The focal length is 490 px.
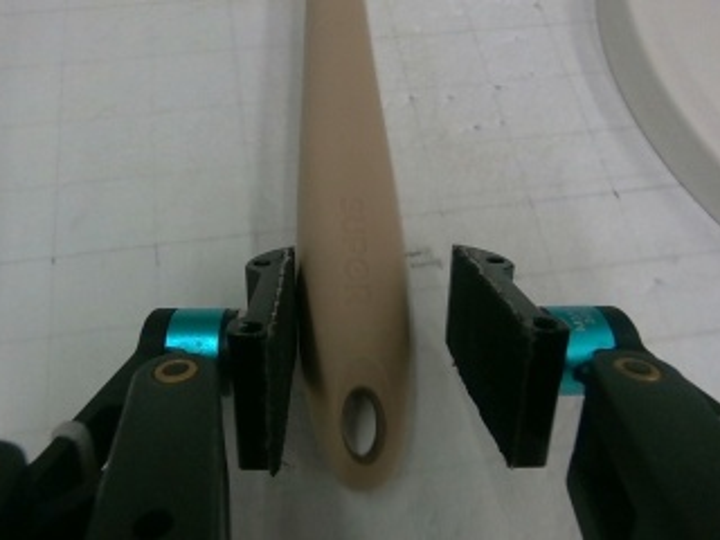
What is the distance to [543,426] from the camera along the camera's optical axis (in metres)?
0.074

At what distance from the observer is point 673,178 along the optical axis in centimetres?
13.6

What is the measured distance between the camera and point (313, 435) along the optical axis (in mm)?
93

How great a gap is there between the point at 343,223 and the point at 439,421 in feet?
0.158

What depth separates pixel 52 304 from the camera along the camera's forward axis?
0.106 meters

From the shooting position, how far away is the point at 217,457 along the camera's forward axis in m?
0.051

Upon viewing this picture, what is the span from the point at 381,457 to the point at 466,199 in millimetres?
71

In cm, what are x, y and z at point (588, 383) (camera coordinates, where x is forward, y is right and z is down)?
(7.0, 3.2, 1.6)

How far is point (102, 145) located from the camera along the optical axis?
122 mm

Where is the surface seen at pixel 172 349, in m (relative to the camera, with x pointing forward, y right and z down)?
(0.073, -0.029, 0.012)

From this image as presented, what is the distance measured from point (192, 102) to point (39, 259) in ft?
0.185

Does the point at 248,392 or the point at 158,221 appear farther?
the point at 158,221

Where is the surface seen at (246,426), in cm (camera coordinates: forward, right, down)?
(7.2, -1.7, 2.3)

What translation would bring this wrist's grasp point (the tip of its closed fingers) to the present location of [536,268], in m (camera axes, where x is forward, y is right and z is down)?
(0.009, 0.042, -0.009)

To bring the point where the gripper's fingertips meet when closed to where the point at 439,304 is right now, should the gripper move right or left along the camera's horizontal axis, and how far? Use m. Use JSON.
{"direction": "right", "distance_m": 0.018}

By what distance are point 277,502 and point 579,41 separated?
0.497ft

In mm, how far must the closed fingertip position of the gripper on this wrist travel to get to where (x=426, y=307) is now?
15

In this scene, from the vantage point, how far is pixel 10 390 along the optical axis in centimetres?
9.9

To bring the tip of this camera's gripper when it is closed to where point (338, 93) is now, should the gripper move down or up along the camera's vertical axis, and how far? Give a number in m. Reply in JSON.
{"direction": "up", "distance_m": 0.046}

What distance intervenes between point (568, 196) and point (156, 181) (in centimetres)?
10.6

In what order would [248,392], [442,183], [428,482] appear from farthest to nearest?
[442,183] > [428,482] > [248,392]

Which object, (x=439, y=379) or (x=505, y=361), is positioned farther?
(x=439, y=379)

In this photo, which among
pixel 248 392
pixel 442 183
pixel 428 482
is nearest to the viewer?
pixel 248 392

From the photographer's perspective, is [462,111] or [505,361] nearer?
[505,361]

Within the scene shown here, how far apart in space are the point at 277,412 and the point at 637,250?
100mm

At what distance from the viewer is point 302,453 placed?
0.325ft

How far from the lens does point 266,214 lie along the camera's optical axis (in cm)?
12.0
